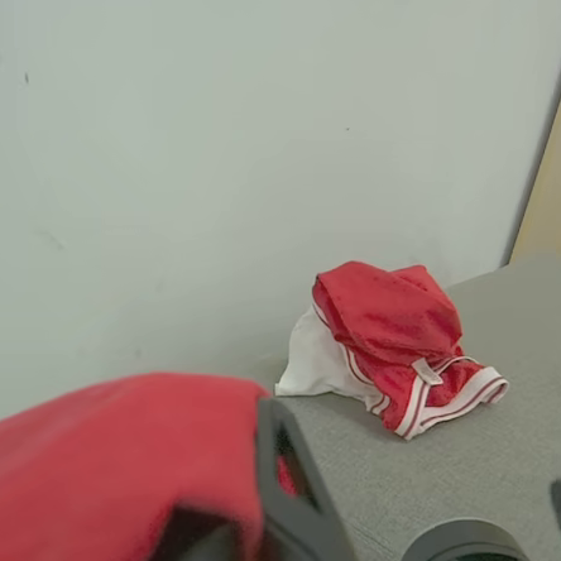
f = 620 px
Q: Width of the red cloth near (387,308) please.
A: Looks like 10.8 cm.
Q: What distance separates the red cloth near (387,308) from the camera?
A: Maybe 54.3 cm.
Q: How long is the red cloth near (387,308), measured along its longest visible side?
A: That's around 16.4 cm.
